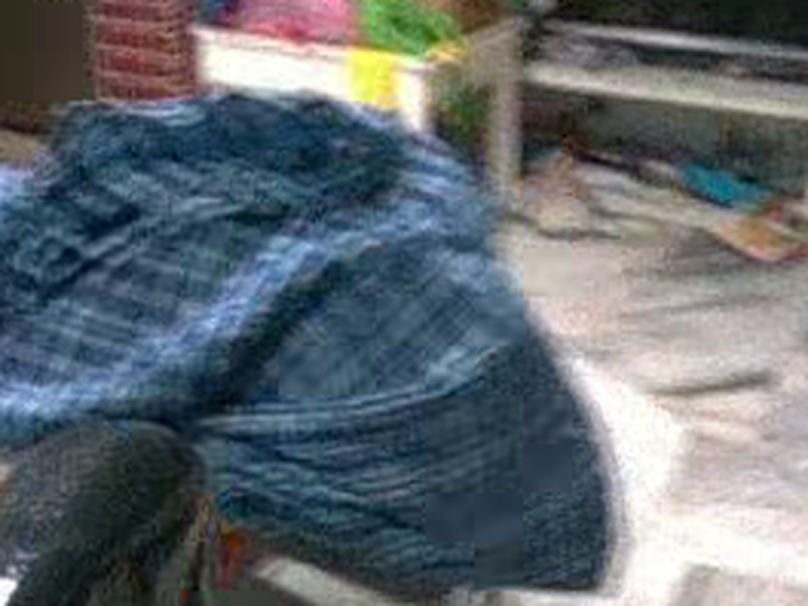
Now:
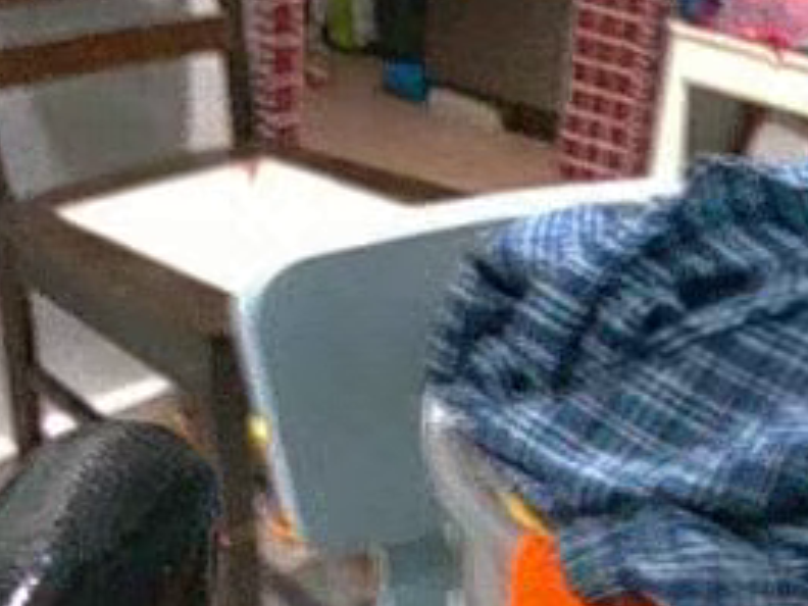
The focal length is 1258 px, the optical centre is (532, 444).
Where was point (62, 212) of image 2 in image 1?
out of view
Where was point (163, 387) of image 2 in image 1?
out of view
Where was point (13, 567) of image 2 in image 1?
on the gripper
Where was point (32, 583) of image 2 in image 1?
on the gripper
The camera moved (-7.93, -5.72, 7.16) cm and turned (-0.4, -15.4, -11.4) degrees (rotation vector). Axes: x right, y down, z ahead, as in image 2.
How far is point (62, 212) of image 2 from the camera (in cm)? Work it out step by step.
Same point in image 1: out of view, so can't triangulate
Depth by eye ≈ 119.5 cm
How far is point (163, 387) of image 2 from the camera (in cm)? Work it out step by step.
Same point in image 1: out of view, so can't triangulate
Depth by eye ≈ 155.9 cm
